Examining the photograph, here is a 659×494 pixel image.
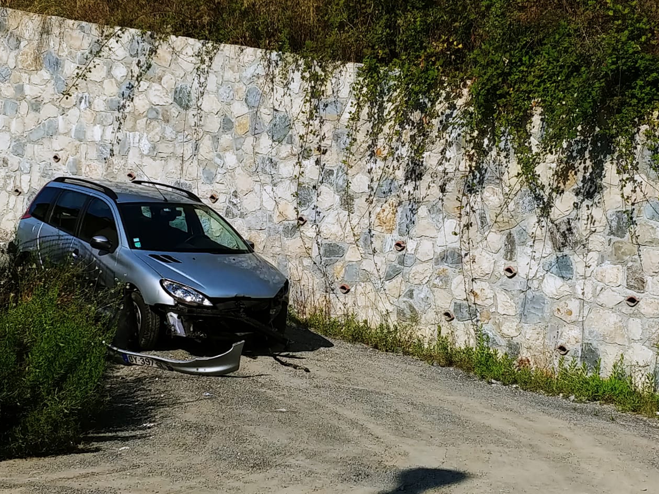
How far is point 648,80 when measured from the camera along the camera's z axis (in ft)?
34.4

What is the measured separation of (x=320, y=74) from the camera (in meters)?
13.5

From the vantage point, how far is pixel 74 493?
632cm

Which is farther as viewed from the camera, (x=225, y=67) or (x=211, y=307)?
(x=225, y=67)

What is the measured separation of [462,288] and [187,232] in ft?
11.5

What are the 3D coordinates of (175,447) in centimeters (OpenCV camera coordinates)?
(-119, 155, 750)

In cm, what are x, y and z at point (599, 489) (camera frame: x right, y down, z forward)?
(196, 176, 701)

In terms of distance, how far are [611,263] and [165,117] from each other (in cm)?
762

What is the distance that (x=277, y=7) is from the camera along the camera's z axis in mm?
14810

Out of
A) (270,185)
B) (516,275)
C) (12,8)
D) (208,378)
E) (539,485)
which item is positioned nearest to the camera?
(539,485)

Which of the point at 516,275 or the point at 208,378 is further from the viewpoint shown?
the point at 516,275

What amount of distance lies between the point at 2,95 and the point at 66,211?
6079 millimetres

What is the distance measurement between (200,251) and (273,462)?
468 cm

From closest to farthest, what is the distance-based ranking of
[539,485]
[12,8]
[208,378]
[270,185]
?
[539,485], [208,378], [270,185], [12,8]

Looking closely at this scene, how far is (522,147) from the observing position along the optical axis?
11.3 meters

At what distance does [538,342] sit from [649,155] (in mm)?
2529

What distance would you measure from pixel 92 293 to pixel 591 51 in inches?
241

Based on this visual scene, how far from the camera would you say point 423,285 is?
12.4m

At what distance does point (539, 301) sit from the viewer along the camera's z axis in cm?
1136

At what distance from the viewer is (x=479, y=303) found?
11.9m

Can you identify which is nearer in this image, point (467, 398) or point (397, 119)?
point (467, 398)

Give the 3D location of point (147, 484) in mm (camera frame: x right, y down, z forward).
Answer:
(-1226, 1601, 6551)

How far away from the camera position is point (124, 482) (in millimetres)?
6576
